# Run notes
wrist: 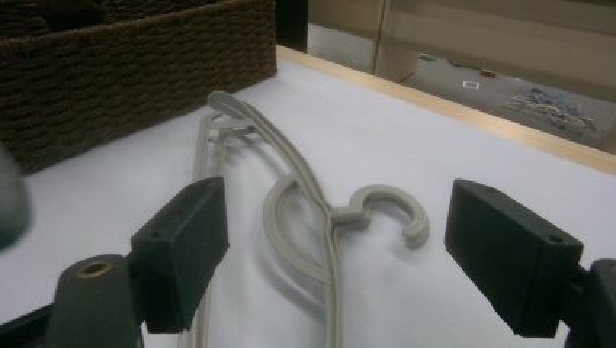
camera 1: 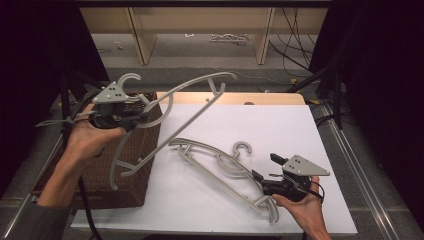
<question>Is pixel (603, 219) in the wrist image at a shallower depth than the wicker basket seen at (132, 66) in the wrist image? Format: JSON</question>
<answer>{"value": true}</answer>
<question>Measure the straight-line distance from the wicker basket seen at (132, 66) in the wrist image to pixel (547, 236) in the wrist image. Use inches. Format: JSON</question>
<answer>{"value_in": 15.7}</answer>
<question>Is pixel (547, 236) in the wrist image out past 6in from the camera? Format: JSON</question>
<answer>{"value": false}</answer>
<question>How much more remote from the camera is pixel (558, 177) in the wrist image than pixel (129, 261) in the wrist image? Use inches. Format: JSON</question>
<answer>{"value_in": 10.4}</answer>
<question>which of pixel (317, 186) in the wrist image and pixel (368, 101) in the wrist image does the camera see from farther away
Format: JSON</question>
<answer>{"value": "pixel (368, 101) in the wrist image"}</answer>
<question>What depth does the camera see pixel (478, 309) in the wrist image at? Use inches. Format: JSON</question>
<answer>{"value_in": 8.7}</answer>
